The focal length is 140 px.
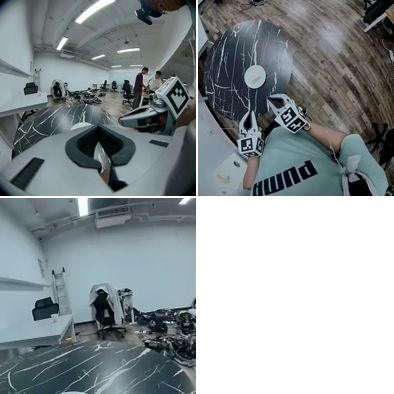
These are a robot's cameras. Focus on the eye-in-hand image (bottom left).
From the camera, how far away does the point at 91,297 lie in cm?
288.0

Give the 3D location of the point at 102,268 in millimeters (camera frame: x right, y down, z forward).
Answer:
(140, -803, 4614)

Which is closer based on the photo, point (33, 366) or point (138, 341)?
point (33, 366)

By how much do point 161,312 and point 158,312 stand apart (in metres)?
0.074

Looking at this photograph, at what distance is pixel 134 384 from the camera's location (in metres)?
0.395

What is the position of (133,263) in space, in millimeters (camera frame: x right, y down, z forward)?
(1055, -957, 4617)

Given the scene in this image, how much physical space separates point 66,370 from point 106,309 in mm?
2438

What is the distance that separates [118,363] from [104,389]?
0.161m

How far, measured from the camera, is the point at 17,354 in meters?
1.765

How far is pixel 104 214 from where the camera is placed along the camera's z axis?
13.443ft

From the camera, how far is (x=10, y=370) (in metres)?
0.484

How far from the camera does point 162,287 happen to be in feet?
15.038

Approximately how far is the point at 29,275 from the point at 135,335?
246.8 cm

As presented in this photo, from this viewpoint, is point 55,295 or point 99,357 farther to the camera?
point 55,295

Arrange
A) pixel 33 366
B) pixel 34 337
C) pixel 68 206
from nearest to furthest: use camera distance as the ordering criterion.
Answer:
pixel 33 366 → pixel 34 337 → pixel 68 206

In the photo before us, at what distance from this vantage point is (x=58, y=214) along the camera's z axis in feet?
12.674

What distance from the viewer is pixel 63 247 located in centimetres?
464.7

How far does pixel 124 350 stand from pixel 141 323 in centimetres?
324.2

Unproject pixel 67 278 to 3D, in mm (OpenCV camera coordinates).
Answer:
(-933, -571, 4607)

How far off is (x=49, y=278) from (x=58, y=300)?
758mm

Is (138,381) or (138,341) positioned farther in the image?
(138,341)

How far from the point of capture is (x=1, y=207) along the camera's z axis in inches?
88.53

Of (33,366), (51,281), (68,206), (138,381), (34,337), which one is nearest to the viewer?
(138,381)
